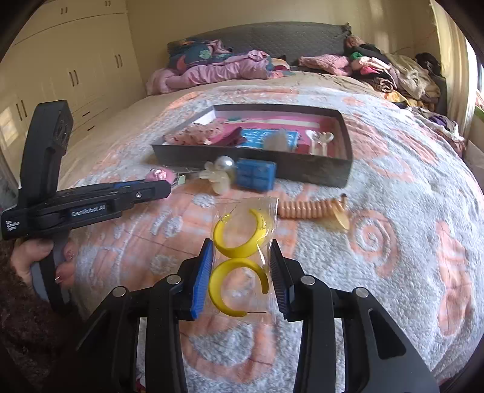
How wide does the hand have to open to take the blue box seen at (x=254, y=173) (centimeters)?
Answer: around 4.3 centimeters
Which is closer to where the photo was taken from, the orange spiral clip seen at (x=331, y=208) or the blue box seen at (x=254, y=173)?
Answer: the orange spiral clip
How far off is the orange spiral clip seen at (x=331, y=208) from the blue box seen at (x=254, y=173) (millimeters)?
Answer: around 90 millimeters
